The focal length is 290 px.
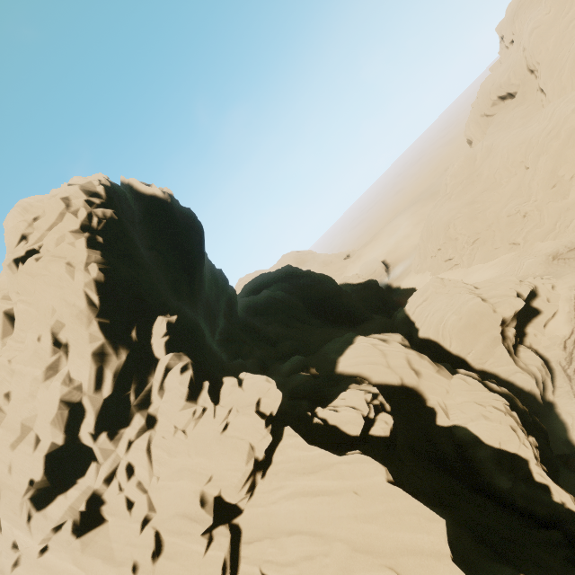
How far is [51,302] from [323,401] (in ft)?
53.9

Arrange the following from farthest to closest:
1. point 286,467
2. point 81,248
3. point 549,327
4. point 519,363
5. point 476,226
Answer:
point 476,226 → point 549,327 → point 519,363 → point 81,248 → point 286,467

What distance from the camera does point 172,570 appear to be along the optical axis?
1222 centimetres

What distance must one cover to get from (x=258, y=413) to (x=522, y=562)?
1214cm

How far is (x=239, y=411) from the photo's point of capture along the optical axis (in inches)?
612

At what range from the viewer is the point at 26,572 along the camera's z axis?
12.7 m

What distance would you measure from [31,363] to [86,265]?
5151mm

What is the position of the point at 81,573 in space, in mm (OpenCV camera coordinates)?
(-8769, 12169, 12227)

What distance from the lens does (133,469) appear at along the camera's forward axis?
1473 cm

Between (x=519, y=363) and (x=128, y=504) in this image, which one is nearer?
(x=128, y=504)

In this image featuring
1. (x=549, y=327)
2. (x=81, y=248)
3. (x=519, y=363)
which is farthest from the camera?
(x=549, y=327)

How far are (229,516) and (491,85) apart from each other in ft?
265

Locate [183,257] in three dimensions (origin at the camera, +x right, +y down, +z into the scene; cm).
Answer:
(-776, -225, 2150)

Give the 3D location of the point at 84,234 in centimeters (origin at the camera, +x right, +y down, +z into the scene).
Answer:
(-1163, -306, 1644)

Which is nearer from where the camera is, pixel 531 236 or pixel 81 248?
pixel 81 248

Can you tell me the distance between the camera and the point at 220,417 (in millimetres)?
15305

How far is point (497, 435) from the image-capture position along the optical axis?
17984mm

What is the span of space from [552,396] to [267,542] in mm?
29496

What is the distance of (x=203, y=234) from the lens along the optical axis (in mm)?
23719

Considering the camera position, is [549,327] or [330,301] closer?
[549,327]

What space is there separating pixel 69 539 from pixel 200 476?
6149mm

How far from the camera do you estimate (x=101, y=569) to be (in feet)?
40.5

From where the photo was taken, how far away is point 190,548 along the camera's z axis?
12.5m
